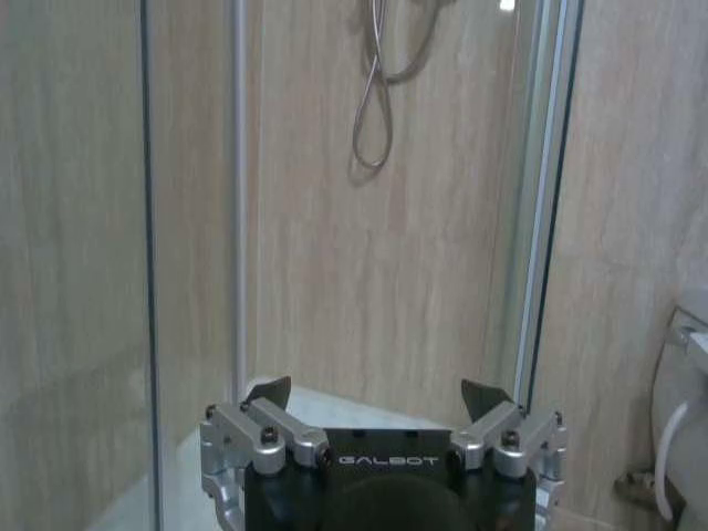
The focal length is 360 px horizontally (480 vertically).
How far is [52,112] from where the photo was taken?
0.596 m

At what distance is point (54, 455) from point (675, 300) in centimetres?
142.3

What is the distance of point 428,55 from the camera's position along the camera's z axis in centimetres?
105.3

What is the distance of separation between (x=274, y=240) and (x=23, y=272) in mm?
689

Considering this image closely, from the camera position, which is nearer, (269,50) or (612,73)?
(612,73)

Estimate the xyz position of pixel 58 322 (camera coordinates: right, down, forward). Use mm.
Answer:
(-530, 72, 629)

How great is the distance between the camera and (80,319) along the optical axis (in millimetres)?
667

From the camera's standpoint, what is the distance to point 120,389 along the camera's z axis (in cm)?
76.3

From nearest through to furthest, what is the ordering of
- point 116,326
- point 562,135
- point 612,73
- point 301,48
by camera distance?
point 562,135
point 116,326
point 612,73
point 301,48

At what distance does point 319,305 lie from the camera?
1.197 meters

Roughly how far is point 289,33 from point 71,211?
75.5 centimetres

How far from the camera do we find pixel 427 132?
3.516 ft

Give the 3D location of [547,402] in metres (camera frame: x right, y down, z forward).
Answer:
(0.515, 0.280, 1.001)

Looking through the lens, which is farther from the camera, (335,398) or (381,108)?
(335,398)

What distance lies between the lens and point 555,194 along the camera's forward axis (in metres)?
0.671

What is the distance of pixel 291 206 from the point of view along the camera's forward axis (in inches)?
46.77

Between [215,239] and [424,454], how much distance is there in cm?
95.3

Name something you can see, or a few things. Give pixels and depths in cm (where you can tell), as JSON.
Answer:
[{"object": "glass shower enclosure", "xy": [238, 199]}, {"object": "shower hose", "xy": [376, 100], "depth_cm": 109.7}]
